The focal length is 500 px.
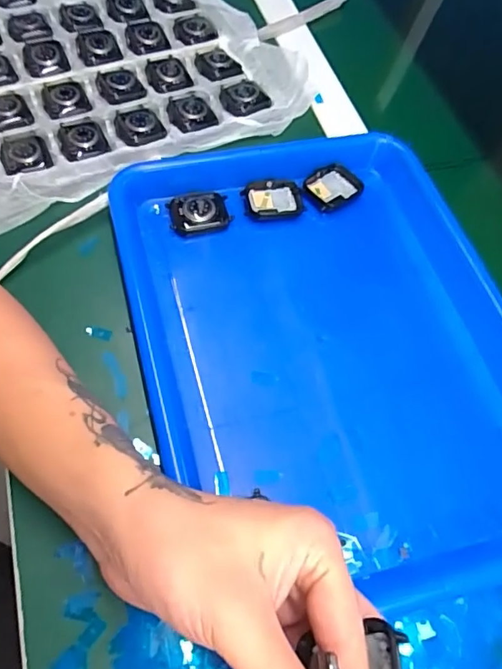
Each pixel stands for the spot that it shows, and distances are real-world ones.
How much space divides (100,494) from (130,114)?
340mm

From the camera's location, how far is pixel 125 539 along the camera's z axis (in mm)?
195

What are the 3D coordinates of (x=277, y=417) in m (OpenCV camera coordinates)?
(0.015, 0.054, 0.326)

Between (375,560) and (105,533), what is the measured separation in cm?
16.4

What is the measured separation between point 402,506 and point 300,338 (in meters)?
0.124

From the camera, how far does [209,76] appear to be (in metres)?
0.468

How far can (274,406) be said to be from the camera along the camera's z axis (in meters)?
0.329

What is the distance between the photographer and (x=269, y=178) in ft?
1.351

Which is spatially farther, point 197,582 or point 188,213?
point 188,213

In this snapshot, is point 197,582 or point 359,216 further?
point 359,216

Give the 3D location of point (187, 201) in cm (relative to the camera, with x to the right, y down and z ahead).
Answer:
(-5.1, -10.4, 38.5)

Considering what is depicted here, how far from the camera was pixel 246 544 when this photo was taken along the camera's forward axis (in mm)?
192

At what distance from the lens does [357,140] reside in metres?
0.420

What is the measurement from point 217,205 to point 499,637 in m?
0.328

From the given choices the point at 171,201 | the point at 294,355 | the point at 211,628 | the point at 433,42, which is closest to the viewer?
the point at 211,628

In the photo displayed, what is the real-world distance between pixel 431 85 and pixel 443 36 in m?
0.202

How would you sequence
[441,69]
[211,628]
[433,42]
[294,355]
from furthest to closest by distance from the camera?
[441,69] > [433,42] > [294,355] > [211,628]

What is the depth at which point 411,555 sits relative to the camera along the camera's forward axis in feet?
0.974

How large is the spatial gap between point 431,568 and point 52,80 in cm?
48.0

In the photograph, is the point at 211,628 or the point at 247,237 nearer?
the point at 211,628

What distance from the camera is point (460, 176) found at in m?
0.492

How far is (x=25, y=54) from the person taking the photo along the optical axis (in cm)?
45.1

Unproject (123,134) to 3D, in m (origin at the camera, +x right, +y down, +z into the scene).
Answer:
(-0.110, -0.170, 0.415)
